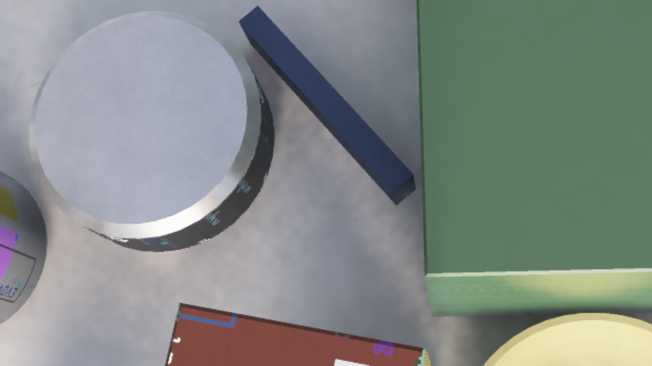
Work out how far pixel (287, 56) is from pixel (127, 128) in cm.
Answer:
6.3
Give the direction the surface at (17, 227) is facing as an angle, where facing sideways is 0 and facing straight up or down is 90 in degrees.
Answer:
0
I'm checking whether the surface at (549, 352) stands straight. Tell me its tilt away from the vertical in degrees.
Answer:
50
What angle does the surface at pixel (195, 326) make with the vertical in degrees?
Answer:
90
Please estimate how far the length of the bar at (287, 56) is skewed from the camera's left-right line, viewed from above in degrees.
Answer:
50
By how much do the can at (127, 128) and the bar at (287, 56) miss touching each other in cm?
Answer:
0.8
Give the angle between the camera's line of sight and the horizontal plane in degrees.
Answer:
73
